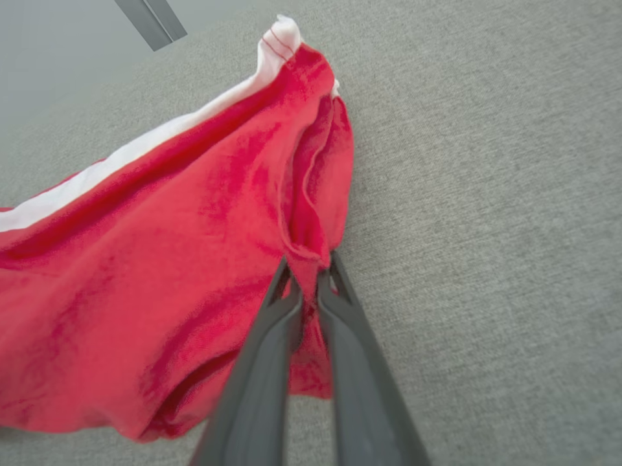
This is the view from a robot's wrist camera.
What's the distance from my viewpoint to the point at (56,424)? 118 millimeters
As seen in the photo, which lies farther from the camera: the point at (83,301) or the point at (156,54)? The point at (156,54)
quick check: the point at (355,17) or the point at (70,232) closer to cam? The point at (70,232)
